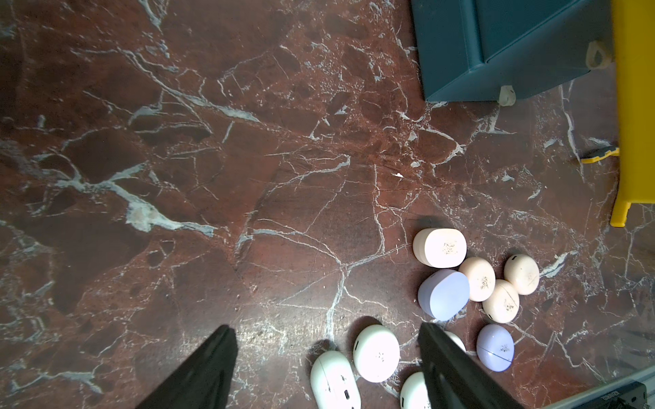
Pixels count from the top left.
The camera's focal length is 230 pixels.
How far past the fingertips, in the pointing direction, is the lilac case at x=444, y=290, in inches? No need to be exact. 5 inches more.
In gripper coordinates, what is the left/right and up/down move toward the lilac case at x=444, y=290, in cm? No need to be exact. You'd move 13 centimetres right and 10 centimetres down.
